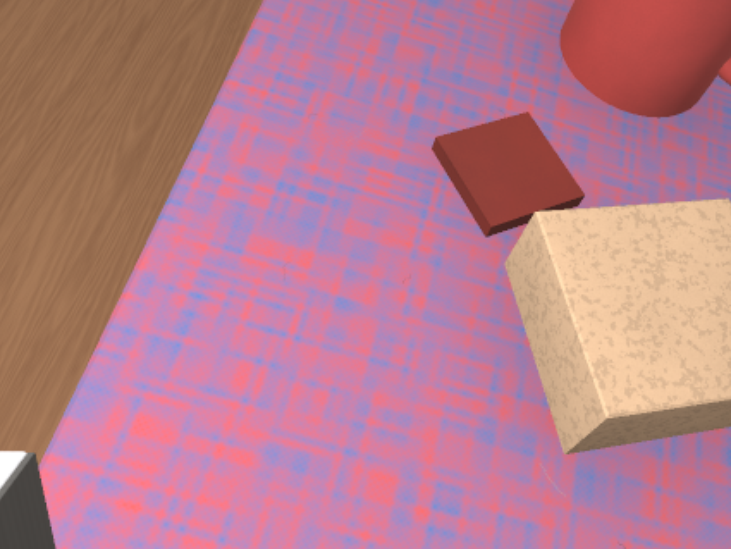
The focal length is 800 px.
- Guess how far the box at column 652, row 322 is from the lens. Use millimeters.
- 254 millimetres.
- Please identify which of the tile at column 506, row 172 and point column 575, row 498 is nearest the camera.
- Point column 575, row 498.
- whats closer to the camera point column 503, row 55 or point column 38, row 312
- Point column 503, row 55.
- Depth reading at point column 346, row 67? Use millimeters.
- 339 millimetres.
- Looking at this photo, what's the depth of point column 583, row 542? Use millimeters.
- 251 millimetres.
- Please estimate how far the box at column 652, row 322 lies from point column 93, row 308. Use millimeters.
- 995 millimetres.
